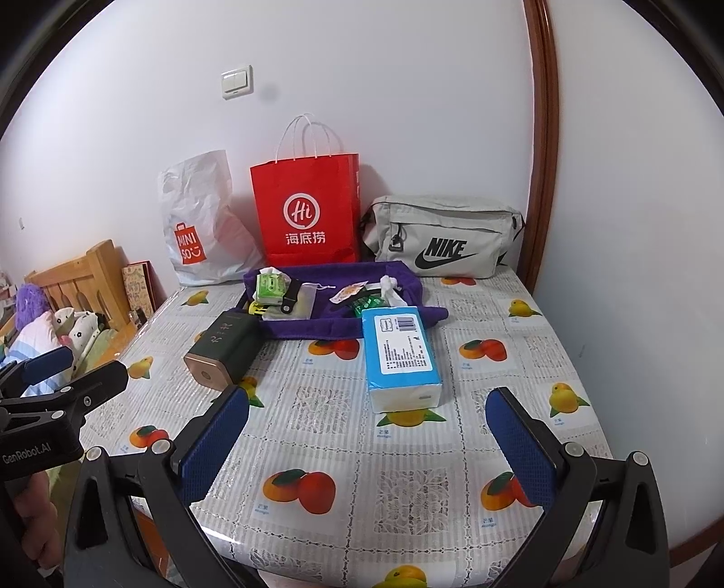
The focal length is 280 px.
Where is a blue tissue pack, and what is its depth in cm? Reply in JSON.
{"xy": [402, 353], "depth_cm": 35.9}
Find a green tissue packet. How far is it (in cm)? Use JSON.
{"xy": [270, 286], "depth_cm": 49.6}
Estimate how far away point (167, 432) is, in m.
0.30
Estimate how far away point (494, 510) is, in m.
0.22
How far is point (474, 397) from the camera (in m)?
0.36
